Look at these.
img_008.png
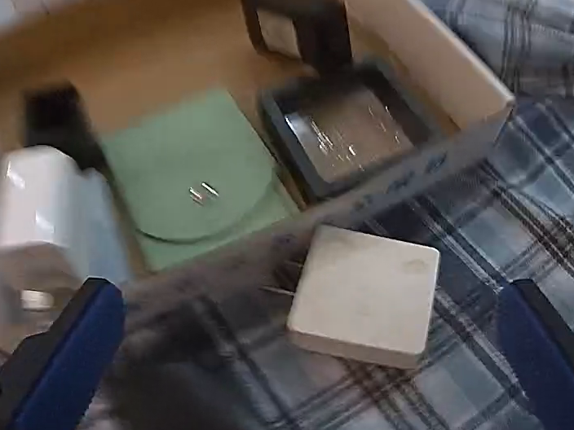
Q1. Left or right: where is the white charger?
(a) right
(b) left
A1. b

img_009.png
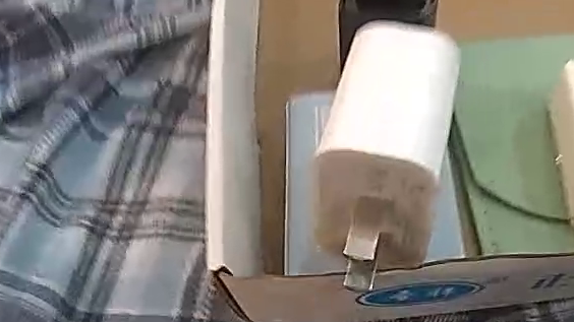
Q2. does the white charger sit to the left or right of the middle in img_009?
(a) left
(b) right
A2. b

